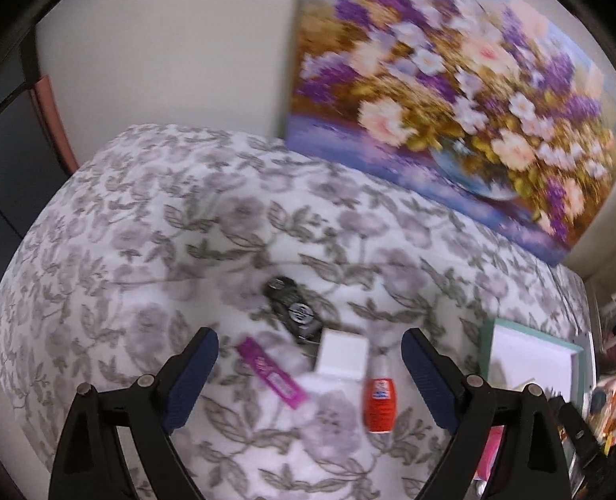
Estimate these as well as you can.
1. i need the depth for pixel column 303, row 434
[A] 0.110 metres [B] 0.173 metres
B
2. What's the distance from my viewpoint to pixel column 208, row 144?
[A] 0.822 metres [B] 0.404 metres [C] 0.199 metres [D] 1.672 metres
B
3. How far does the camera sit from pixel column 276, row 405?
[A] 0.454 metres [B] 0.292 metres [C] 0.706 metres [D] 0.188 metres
D
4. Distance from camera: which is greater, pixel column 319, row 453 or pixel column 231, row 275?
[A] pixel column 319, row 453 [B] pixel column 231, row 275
B
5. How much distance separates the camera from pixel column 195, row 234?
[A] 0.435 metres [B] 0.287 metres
B
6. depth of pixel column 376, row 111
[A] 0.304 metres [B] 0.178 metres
A
